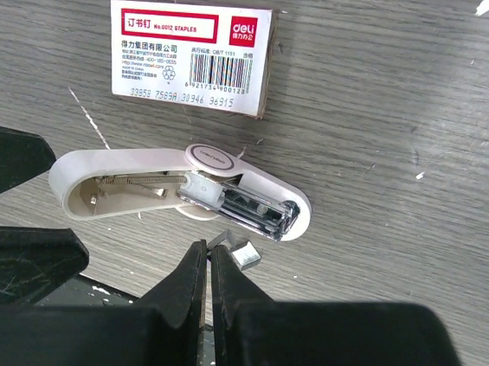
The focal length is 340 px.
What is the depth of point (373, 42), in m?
0.128
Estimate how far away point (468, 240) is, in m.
0.147
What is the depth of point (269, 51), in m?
0.133
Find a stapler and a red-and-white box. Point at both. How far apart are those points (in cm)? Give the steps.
Stapler: pixel (202, 181), depth ≈ 15.4 cm
Red-and-white box: pixel (185, 54), depth ≈ 13.6 cm
Offset in the image plane ≈ 5.0 cm
Depth offset = 15.4 - 13.6 = 1.8 cm
Distance = √(offset in the image plane² + depth offset²) = √(5.0² + 1.8²) = 5.3 cm
